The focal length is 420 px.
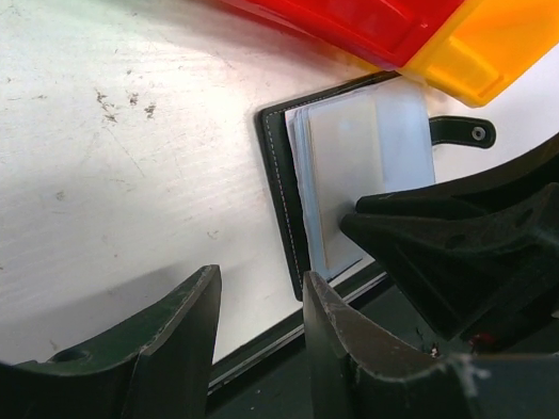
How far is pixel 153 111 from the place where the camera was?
161 mm

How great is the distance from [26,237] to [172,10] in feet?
0.329

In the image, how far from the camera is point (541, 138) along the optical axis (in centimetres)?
53.0

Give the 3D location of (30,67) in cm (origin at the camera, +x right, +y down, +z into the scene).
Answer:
(-7.8, -4.4, 13.1)

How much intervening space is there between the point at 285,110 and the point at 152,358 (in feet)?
0.508

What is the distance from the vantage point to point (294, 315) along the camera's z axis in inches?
8.94

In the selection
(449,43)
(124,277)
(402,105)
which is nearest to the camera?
(124,277)

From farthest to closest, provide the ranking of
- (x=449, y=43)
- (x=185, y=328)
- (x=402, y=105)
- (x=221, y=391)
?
(x=402, y=105)
(x=449, y=43)
(x=221, y=391)
(x=185, y=328)

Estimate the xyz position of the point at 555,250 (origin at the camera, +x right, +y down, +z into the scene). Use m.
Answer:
(0.083, 0.012, 0.126)

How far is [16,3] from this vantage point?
5.03 inches

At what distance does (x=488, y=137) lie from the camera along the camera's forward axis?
29.4 centimetres

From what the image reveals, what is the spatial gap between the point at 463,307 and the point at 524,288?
0.149 ft

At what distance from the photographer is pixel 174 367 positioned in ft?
0.279

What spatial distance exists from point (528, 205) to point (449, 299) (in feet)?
0.225

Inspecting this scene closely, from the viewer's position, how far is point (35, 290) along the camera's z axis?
0.135m

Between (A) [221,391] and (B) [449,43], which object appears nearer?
(A) [221,391]

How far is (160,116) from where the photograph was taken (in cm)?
16.4

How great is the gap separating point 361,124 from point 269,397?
154 millimetres

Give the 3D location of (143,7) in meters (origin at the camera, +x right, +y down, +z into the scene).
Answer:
(-0.050, -0.074, 0.156)

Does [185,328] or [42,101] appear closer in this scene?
[185,328]

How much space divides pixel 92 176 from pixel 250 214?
2.95 inches

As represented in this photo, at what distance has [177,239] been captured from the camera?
6.77 inches

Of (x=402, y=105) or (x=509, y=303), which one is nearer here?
(x=509, y=303)
